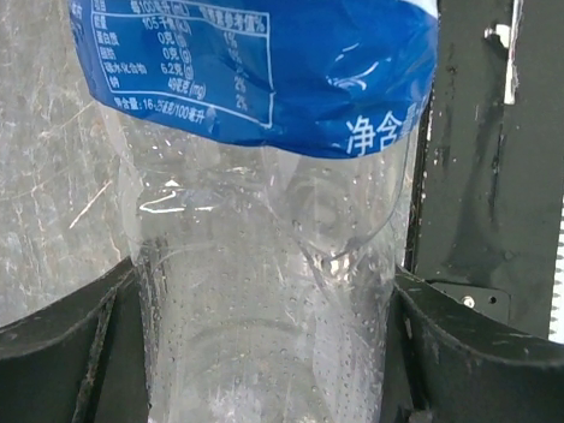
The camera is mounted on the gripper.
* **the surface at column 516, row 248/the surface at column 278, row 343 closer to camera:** surface at column 278, row 343
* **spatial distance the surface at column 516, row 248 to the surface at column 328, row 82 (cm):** 40
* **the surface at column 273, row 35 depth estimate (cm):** 6
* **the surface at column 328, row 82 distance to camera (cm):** 6
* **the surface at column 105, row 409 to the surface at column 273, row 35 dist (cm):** 7
